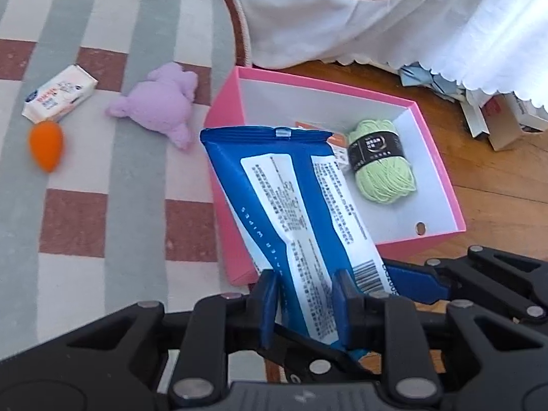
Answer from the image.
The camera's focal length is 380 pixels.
(1) Sliding the green yarn ball straight sideways out of the frame, which way is the shorter trip, right or left?
Solution: right
(2) To crop this photo so the orange egg-shaped toy stays in but the green yarn ball is cut off, which side should I trim from, right or left?
Solution: right
(3) If you swept your eyes up from the bottom edge of the picture, which of the white tissue pack located at <58, 91> or the green yarn ball would you come to first?
Solution: the green yarn ball
(4) With fake shallow focus locked on the nearest part of the scene, which of the blue wipes pack located at <292, 201> or the white tissue pack located at <58, 91> would look crisper?
Solution: the blue wipes pack
(5) To move the orange egg-shaped toy toward the frame edge it is already nearest, should the wrist yaw right or left?
Solution: right
(6) In a horizontally flipped copy of this photo, is the purple plush bunny to the left or right of the white tissue pack located at <58, 91>?
Solution: left
